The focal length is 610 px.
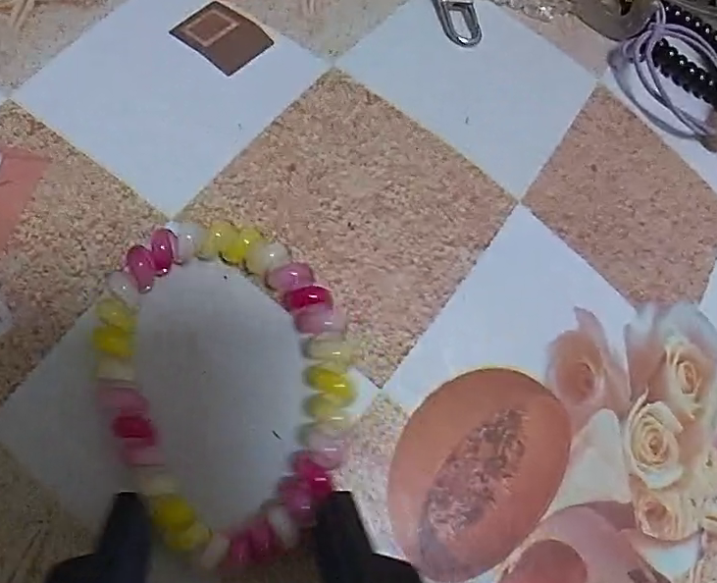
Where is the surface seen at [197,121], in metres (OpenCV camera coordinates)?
(-0.041, -0.046, 0.151)

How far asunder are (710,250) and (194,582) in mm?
179

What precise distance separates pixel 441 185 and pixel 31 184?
4.19 inches

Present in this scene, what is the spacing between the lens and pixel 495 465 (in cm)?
13.6

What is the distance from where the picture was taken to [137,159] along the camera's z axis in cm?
14.4

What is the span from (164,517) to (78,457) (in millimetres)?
24

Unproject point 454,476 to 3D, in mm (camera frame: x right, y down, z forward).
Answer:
(23, 41, 133)

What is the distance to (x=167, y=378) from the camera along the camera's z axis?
0.128 meters

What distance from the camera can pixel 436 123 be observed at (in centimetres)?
16.5

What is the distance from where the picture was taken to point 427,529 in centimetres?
12.8

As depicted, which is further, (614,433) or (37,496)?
(614,433)

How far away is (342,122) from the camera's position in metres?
0.159

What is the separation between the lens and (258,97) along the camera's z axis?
0.157 m

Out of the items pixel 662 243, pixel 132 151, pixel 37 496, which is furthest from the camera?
pixel 662 243

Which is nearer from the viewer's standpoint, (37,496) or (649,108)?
(37,496)

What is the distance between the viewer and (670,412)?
0.151m

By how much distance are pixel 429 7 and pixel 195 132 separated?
9.0cm

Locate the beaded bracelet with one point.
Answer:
(222,394)
